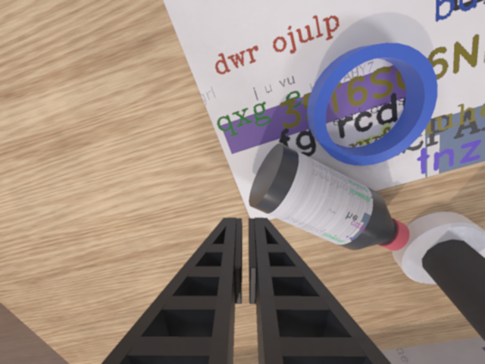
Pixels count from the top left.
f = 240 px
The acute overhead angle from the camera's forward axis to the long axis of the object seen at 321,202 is 65 deg.
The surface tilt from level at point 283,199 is 1 deg.
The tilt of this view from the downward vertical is 27 deg.
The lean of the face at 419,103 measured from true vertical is 1 deg.
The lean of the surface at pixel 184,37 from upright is 90 deg.
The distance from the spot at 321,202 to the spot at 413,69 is 5 inches.
